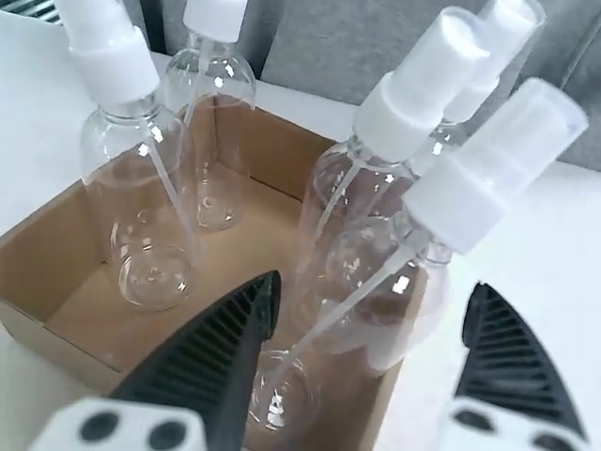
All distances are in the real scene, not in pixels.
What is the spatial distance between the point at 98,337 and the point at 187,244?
58 millimetres

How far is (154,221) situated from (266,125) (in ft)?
0.347

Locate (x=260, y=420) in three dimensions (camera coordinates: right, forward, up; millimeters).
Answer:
(-21, 183, -84)

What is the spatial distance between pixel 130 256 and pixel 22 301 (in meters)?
0.048

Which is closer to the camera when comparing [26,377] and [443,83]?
[443,83]

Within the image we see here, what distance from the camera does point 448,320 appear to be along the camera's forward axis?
23.5cm

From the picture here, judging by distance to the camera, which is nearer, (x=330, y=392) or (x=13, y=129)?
(x=330, y=392)

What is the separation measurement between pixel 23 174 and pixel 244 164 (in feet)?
0.441

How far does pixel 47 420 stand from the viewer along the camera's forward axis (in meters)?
0.168

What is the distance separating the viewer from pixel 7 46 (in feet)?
1.157

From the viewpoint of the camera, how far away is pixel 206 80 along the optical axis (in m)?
0.185

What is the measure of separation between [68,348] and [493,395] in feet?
0.464

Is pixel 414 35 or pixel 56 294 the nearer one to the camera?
pixel 56 294

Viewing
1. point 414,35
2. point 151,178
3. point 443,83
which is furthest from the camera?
point 414,35

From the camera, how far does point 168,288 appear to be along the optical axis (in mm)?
200

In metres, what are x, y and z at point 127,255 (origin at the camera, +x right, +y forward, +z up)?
(-0.078, 0.183, -0.013)

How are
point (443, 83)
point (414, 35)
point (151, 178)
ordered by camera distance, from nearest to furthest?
1. point (443, 83)
2. point (151, 178)
3. point (414, 35)

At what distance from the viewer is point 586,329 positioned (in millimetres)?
247

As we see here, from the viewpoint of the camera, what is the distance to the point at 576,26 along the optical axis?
0.809ft

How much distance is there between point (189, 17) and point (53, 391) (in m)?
0.161

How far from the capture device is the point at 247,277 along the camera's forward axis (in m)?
0.230

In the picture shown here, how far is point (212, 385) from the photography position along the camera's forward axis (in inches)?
3.54

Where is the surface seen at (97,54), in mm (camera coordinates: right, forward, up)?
(-59, 119, 48)
